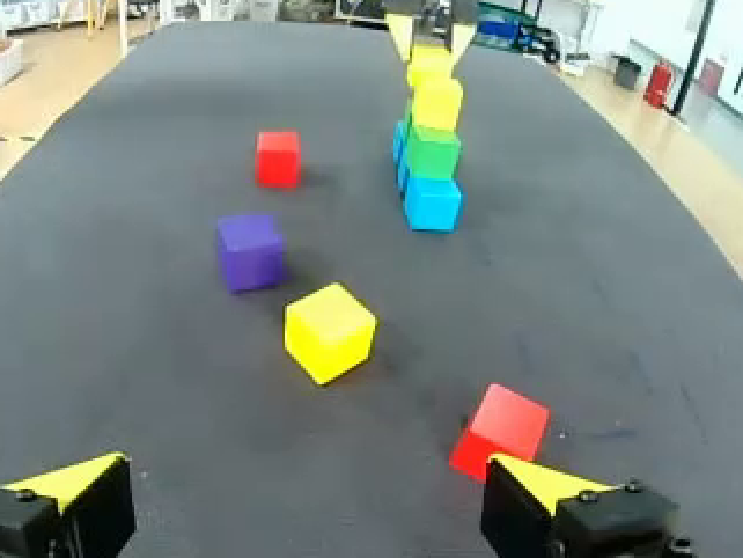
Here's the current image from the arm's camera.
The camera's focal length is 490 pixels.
With the green cube located at (431, 151) as the destination, does the red cube located at (508, 424) travel closer to the camera or farther from the camera?
Farther.
Toward the yellow cube located at (327, 325): does the blue cube located at (431, 202) go closer to the camera or farther from the camera?
Closer.
I need to know whether the yellow cube located at (327, 325) is too wide for fingers that open to 0.09 m. Is it?
Nope.
In the wrist camera image, does the yellow cube located at (327, 325) need to be moved right or left to be at the red cube located at (508, 424)?
Right.
If the robot picked up the red cube located at (508, 424), would it need to carry it left or right to reach the purple cube located at (251, 244)?
Left.
